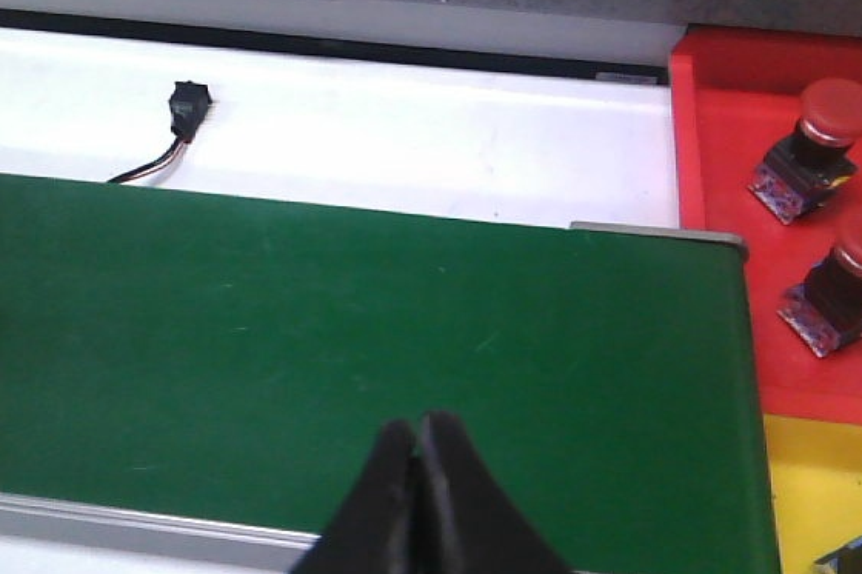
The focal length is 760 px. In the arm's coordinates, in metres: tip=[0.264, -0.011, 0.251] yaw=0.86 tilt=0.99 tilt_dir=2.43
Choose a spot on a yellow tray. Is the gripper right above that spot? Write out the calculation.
Yellow tray: at (839, 473)
Spot straight below the gripper: below the image
Offset right in the image ≈ 0.186 m
Offset up in the image ≈ 0.086 m
Image right, in the arm's axes = (cos(yaw), sin(yaw)) = (cos(0.86), sin(0.86)) = (0.652, 0.758)
Image up, in the arm's axes = (-sin(yaw), cos(yaw)) = (-0.758, 0.652)
Move = offset right * image right + offset up * image up = 0.186 * (0.652, 0.758) + 0.086 * (-0.758, 0.652) = (0.056, 0.197) m
Target = tip + move = (0.264, -0.011) + (0.056, 0.197) = (0.320, 0.186) m
Length of the move = sqrt(0.056^2 + 0.197^2) = 0.205 m
Lined up (within 0.02 m)? 0.205 >= 0.02, so no
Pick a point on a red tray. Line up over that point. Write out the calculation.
Red tray: at (736, 80)
Spot straight below the gripper: below the image
Offset right in the image ≈ 0.195 m
Offset up in the image ≈ 0.326 m
Image right, in the arm's axes = (cos(yaw), sin(yaw)) = (cos(0.86), sin(0.86)) = (0.652, 0.758)
Image up, in the arm's axes = (-sin(yaw), cos(yaw)) = (-0.758, 0.652)
Move = offset right * image right + offset up * image up = 0.195 * (0.652, 0.758) + 0.326 * (-0.758, 0.652) = (-0.120, 0.360) m
Target = tip + move = (0.264, -0.011) + (-0.120, 0.360) = (0.144, 0.349) m
Length of the move = sqrt((-0.120)^2 + 0.360^2) = 0.379 m
Lined up to begin with (within 0.02 m)? 0.379 >= 0.02, so no
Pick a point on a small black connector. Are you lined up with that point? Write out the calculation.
Small black connector: at (190, 102)
Spot straight below the gripper: below the image
Offset right in the image ≈ -0.141 m
Offset up in the image ≈ 0.320 m
Image right, in the arm's axes = (cos(yaw), sin(yaw)) = (cos(0.86), sin(0.86)) = (0.652, 0.758)
Image up, in the arm's axes = (-sin(yaw), cos(yaw)) = (-0.758, 0.652)
Move = offset right * image right + offset up * image up = -0.141 * (0.652, 0.758) + 0.320 * (-0.758, 0.652) = (-0.334, 0.102) m
Target = tip + move = (0.264, -0.011) + (-0.334, 0.102) = (-0.070, 0.091) m
Length of the move = sqrt((-0.334)^2 + 0.102^2) = 0.349 m
Lined up (within 0.02 m)? 0.349 >= 0.02, so no
